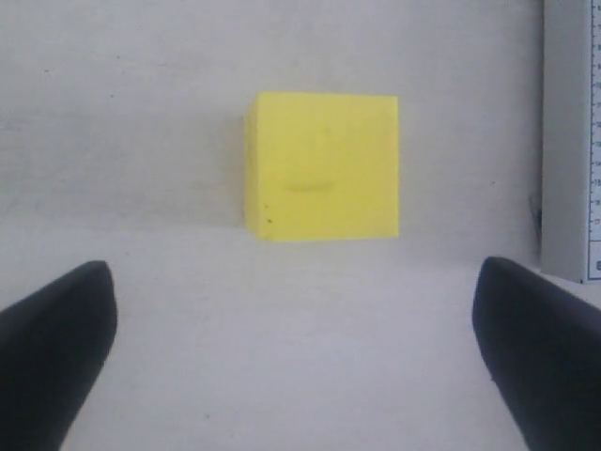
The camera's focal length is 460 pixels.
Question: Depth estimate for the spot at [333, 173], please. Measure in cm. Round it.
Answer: 19

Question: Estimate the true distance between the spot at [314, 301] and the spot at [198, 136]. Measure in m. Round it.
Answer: 0.10

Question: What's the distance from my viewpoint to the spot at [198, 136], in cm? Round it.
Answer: 23

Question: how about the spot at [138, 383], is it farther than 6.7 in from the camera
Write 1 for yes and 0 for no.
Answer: 1

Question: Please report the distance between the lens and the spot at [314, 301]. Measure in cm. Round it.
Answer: 24

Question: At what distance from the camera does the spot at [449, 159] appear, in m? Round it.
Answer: 0.26

